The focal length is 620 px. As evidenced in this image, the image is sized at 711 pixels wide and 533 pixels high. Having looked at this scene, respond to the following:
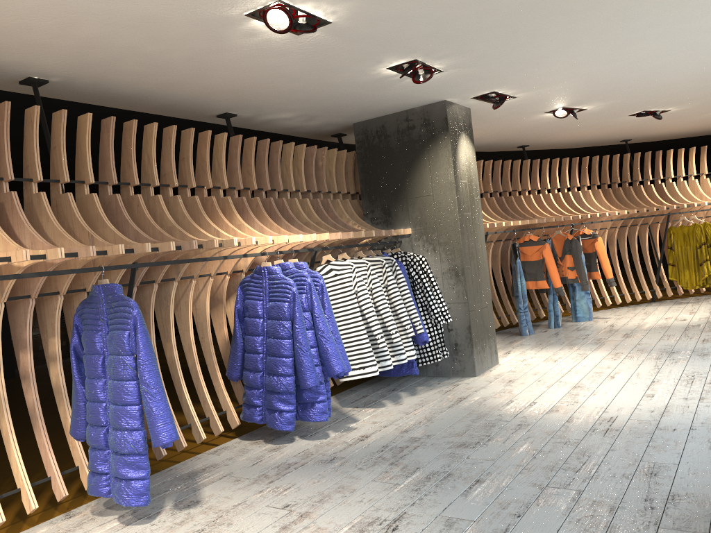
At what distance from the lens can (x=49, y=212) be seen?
389cm

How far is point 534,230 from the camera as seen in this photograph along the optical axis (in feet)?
30.3

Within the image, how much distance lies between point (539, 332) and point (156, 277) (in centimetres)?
573

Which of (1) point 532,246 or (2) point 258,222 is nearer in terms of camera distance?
(2) point 258,222

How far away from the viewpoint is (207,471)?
4.15 m

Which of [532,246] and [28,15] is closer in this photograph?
[28,15]

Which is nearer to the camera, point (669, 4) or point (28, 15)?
point (28, 15)

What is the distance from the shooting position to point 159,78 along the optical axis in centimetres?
448

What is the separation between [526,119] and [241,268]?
4.33m

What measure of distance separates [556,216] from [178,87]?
21.1ft

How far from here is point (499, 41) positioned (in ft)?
14.8

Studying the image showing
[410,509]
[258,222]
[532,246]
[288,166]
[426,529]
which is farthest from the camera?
[532,246]

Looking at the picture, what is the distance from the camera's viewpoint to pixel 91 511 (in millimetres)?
3668

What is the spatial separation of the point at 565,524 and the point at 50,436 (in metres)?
4.79

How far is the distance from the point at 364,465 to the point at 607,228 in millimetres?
7479

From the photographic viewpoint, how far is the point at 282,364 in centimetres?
455

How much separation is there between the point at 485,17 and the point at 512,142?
5624 mm

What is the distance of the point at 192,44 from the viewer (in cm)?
389

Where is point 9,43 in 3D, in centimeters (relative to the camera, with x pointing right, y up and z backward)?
(-199, 122, -354)

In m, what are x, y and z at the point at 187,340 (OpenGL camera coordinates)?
(-1.33, -0.67, -4.87)

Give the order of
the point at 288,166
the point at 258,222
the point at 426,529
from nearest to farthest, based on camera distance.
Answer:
the point at 426,529, the point at 258,222, the point at 288,166

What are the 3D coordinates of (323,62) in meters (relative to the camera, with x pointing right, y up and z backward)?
(-0.24, 1.42, -4.54)

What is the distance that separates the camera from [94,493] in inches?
138
